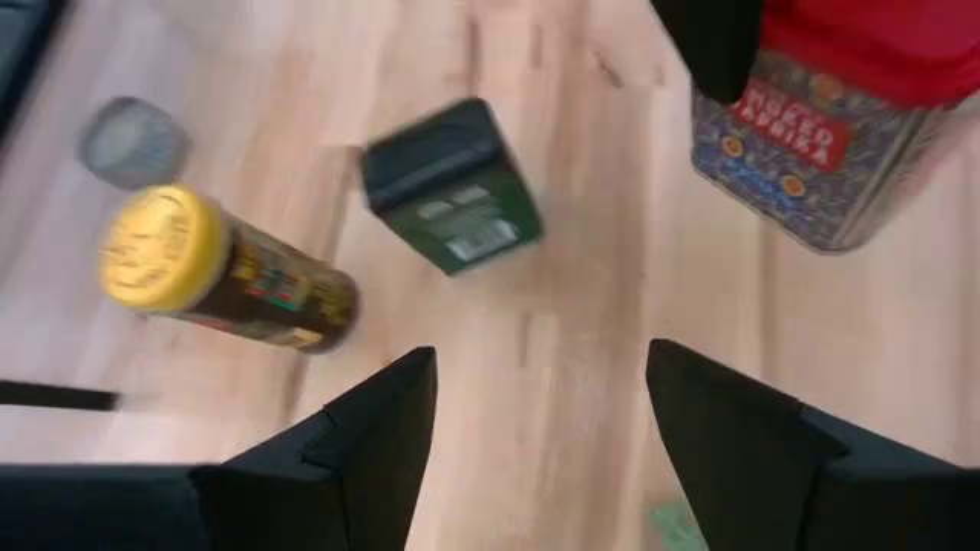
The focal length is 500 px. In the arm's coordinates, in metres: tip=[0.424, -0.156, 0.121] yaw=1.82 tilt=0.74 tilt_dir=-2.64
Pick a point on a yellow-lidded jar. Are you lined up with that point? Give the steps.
Yellow-lidded jar: pixel (195, 268)
Going straight down, the gripper lands at: (582, 418)
Gap right in the picture: about -0.126 m
Gap up in the picture: about 0.045 m
Picture right, in the arm's axes = (cos(yaw), sin(yaw)) = (cos(1.82), sin(1.82)) = (-0.247, 0.969)
Picture up, in the arm's axes = (-sin(yaw), cos(yaw)) = (-0.969, -0.247)
Move = gap right * picture right + gap up * picture up = -0.126 * (-0.247, 0.969) + 0.045 * (-0.969, -0.247) = (-0.012, -0.133) m
New position = tip + move = (0.424, -0.156) + (-0.012, -0.133) = (0.412, -0.289) m
Length of the move = sqrt((-0.012)^2 + (-0.133)^2) = 0.134 m
Lined up (within 0.02 m)? 0.134 >= 0.02, so no
